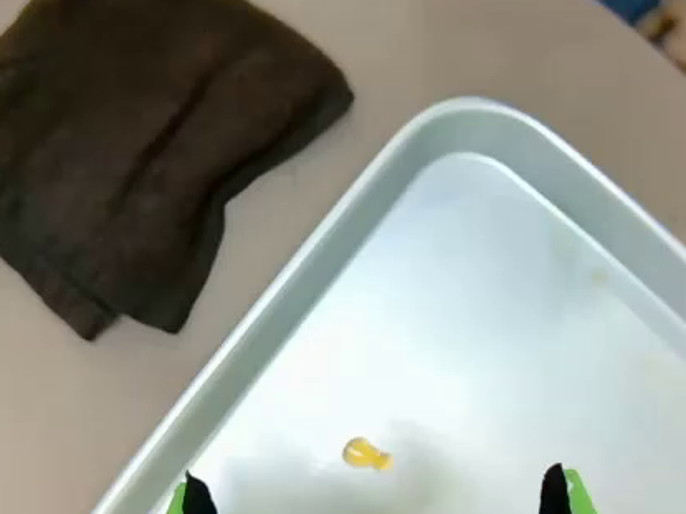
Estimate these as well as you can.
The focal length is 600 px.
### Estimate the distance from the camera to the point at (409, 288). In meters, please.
It's about 0.261 meters away.

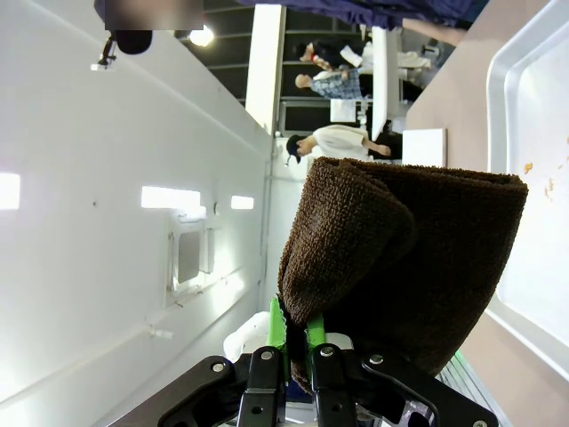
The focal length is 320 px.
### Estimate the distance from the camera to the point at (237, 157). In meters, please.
It's about 4.565 meters away.

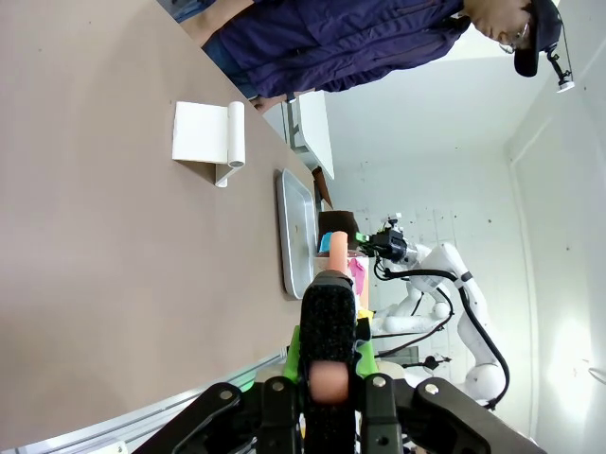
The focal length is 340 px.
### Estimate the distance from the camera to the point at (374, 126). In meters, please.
It's about 3.119 meters away.

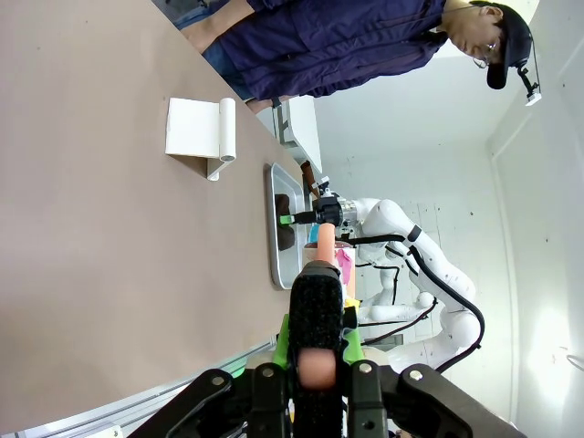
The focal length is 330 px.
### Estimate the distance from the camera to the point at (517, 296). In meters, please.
It's about 2.837 meters away.

